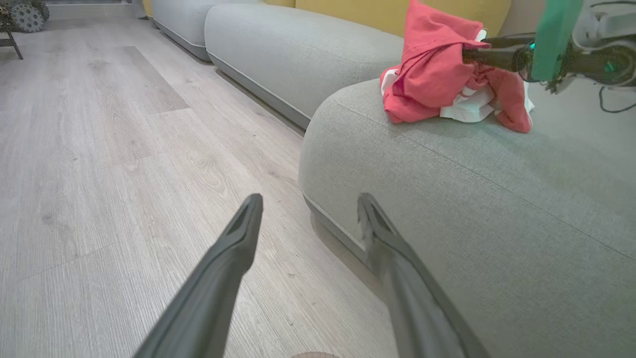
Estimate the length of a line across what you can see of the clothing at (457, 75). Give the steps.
Physical span ≈ 13.8 cm
Edges: (455, 118), (462, 18)
Span in pixels = √((462 - 455)² + (118 - 18)²) = 100 px
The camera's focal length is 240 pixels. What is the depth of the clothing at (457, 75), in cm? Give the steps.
Depth = focal length · physical span / span in pixels = 240 · 13.8 / 100 = 33.1 cm
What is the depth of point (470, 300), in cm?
32.3
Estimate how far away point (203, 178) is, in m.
0.730
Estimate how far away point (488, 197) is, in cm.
29.3
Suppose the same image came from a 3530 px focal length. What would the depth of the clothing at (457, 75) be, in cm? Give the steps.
Depth = focal length · physical span / span in pixels = 3530 · 13.8 / 100 = 487.1 cm
